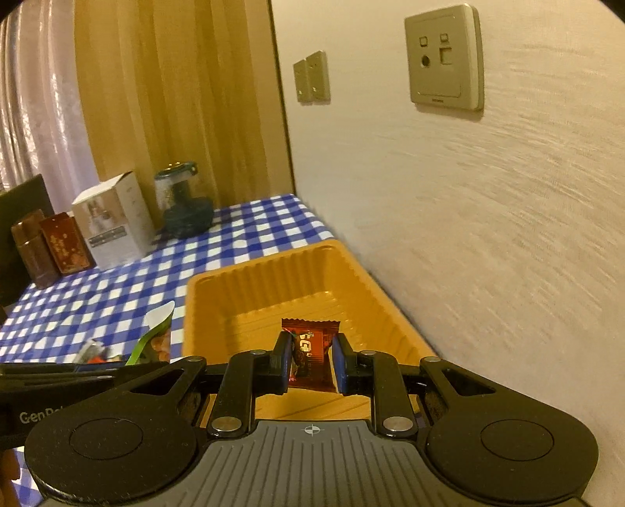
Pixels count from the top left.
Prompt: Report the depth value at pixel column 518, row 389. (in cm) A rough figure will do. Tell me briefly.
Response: It's about 18 cm away.

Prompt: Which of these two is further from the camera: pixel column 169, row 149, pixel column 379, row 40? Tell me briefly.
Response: Pixel column 169, row 149 is the more distant one.

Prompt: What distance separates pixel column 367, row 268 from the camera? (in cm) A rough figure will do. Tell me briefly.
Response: Roughly 45 cm.

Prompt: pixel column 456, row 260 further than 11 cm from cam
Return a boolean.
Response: True

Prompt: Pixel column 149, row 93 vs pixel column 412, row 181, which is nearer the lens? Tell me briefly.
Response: Pixel column 412, row 181.

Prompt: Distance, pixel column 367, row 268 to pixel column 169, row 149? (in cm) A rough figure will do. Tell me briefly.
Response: Best guess: 55 cm.

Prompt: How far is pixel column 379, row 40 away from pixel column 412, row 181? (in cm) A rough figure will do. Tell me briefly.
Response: Close to 16 cm.

